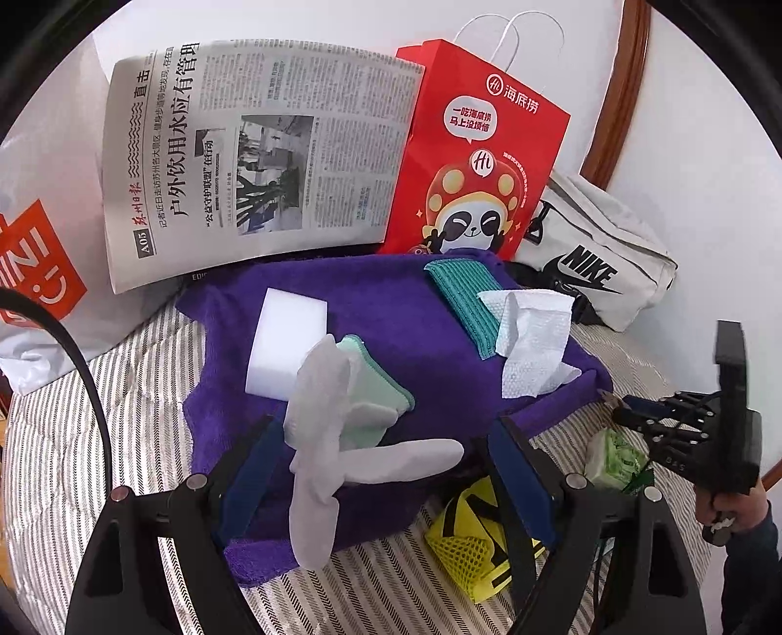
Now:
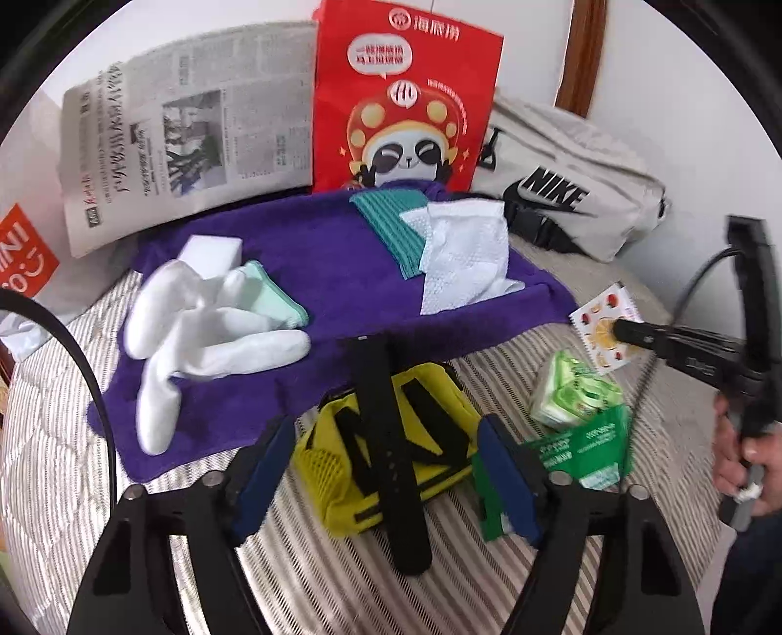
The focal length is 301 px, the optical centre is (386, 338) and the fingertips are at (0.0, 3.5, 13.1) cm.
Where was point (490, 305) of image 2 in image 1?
[561, 391]
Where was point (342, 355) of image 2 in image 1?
[474, 451]
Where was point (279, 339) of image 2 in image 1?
[439, 447]
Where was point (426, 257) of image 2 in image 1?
[503, 340]
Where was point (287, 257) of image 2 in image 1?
[370, 326]
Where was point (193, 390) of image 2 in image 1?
[344, 496]
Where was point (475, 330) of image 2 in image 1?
[550, 414]
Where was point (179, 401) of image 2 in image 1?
[337, 515]
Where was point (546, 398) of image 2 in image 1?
[600, 469]
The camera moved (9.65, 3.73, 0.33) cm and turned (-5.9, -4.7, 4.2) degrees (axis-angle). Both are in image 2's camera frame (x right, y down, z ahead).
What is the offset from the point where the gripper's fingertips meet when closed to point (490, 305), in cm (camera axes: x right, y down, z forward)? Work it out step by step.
Match in image 1: (561, 391)
Lens distortion: too large to triangulate
Estimated depth ~ 20.8 cm
Right of the camera ~ 7.6 cm
Down from the camera ~ -2.5 cm
Offset = (right, down, depth) - fingertips = (7.6, -2.5, 20.8) - (0.0, 3.5, 13.1) = (7.6, -6.0, 7.7) cm
Would closing now pinch that exact spot? no
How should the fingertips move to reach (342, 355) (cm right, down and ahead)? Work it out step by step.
Match in image 1: (474, 451)
Lens distortion: small
Without the rotation = (474, 451) rotated by (5.9, 4.7, -4.2) degrees = (505, 412)
Shift in x = 505 - 342 = 163 px
Pixels from centre = 505 - 386 = 119 px
Depth = (focal length * move right - pixels from centre * move ahead) / shift = (301 * 9.65 - 119 * 0.33) / 163 = (2904.65 - 39.27) / 163 = 2865.38 / 163 = 17.6 cm
Right of the camera = (x - centre x) * depth / focal length = (342 - 386) * 17.6 / 301 = -2.6 cm
Down from the camera = (y - centre y) * depth / focal length = (355 - 338) * 17.6 / 301 = 1.0 cm
Offset = (right, down, depth) - fingertips = (-2.6, 1.0, 17.6) - (0.0, 3.5, 13.1) = (-2.6, -2.5, 4.5) cm
Would closing now pinch that exact spot? no
